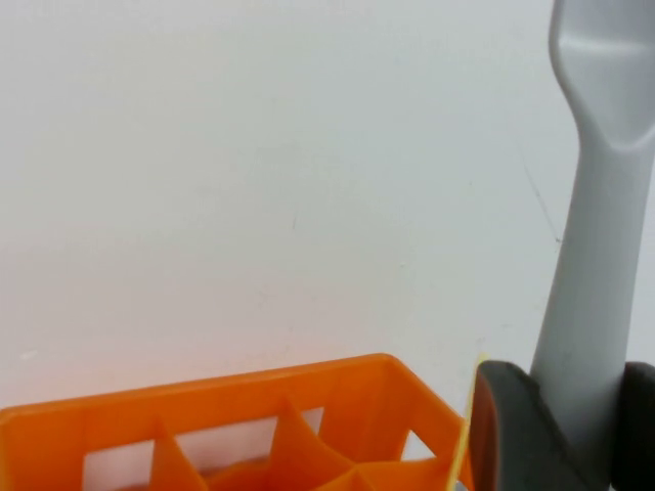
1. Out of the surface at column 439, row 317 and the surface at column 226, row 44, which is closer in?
The surface at column 226, row 44.
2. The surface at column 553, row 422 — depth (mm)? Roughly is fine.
Roughly 89 millimetres.
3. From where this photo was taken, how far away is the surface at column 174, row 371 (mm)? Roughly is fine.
Roughly 324 millimetres.
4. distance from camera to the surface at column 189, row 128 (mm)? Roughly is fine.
Roughly 275 millimetres.
